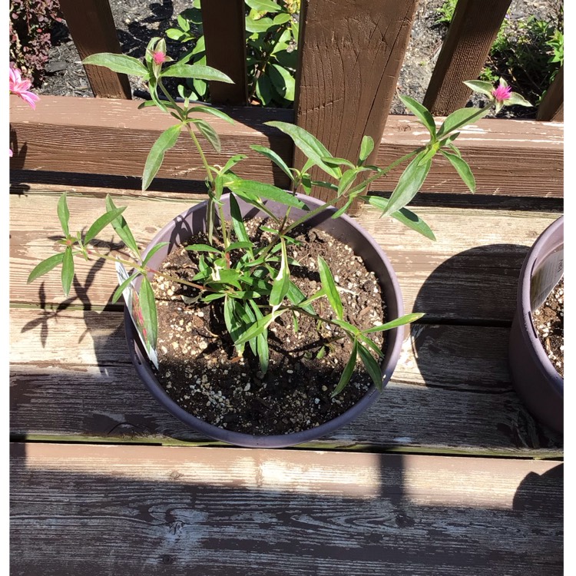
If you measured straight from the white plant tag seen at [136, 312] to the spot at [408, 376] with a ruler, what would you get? Around 34.0 centimetres.
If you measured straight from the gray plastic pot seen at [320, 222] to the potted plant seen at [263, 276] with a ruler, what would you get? Around 13.0 centimetres.
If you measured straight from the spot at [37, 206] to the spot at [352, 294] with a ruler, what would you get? Around 42.7 centimetres.
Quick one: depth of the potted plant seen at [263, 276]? Around 89.9 centimetres.
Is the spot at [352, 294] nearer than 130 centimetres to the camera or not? Yes.
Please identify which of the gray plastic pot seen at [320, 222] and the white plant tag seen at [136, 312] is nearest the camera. The white plant tag.
